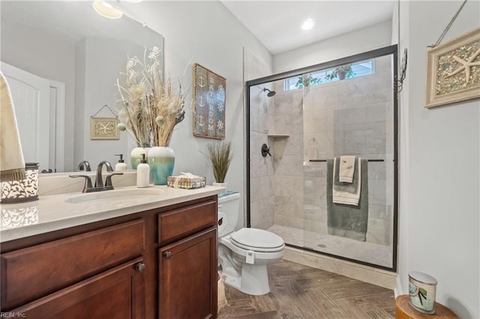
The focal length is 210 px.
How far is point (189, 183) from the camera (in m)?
1.251
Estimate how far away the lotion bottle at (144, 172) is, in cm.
127.4
